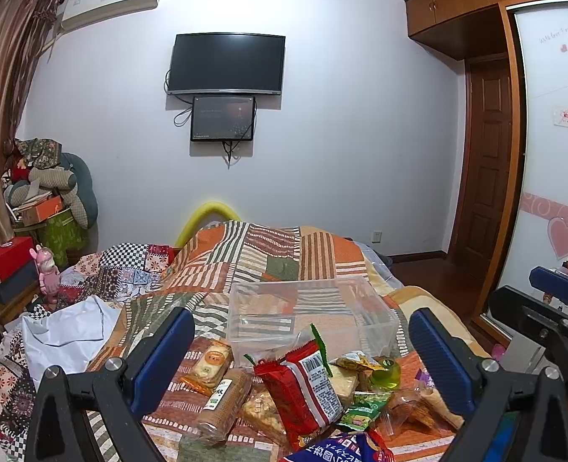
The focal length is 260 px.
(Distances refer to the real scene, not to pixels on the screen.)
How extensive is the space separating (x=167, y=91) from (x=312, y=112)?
0.97 m

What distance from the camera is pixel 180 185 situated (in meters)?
1.58

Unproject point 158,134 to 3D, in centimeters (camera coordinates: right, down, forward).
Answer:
(-81.9, -62.3, 145.0)

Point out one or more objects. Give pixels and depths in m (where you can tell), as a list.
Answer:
- round biscuit sleeve [222, 403]: 0.253 m
- empty clear plastic bin [310, 312]
- red packet [308, 389]: 0.235 m
- pink toy [48, 270]
- bedspread [284, 253]: 0.873 m
- green jelly cup [385, 374]: 0.300 m

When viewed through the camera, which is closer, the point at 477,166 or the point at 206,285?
the point at 206,285

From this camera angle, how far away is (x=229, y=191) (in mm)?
1673

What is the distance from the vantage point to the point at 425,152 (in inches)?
74.51

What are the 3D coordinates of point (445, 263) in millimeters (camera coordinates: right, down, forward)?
(1562, 314, 2133)

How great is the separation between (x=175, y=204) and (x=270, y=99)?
3.055ft

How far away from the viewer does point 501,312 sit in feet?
0.29

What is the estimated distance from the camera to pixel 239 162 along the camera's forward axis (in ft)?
5.35

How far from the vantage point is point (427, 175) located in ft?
6.45

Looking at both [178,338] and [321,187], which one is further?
[321,187]

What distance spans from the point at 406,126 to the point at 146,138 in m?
1.92

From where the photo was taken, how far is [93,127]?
51.49 inches

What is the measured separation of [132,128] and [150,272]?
40.50 inches

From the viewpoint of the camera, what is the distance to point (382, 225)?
2018 mm

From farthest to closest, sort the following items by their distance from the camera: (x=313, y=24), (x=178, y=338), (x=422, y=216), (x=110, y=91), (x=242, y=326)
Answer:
1. (x=422, y=216)
2. (x=313, y=24)
3. (x=110, y=91)
4. (x=242, y=326)
5. (x=178, y=338)
